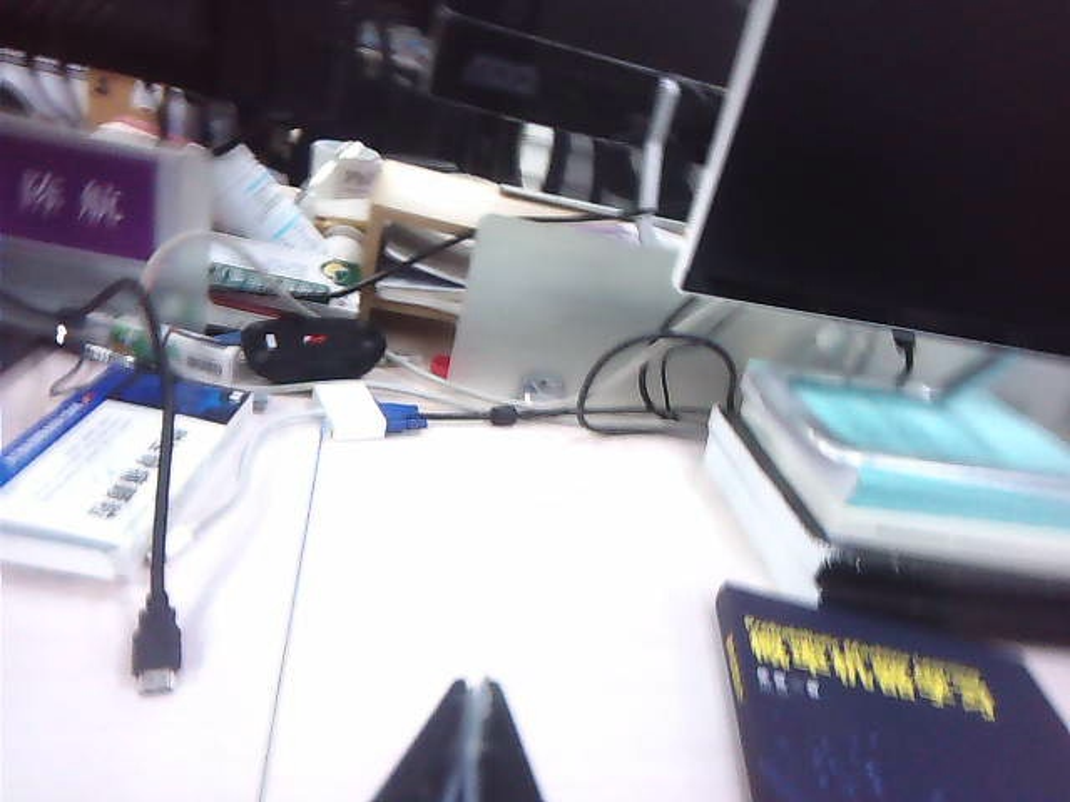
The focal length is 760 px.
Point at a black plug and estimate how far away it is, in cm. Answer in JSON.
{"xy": [157, 639], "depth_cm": 34.1}
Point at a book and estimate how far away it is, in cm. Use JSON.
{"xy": [860, 709], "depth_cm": 41.0}
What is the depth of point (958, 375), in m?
0.67
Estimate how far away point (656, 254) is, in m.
0.63
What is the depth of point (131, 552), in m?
0.38
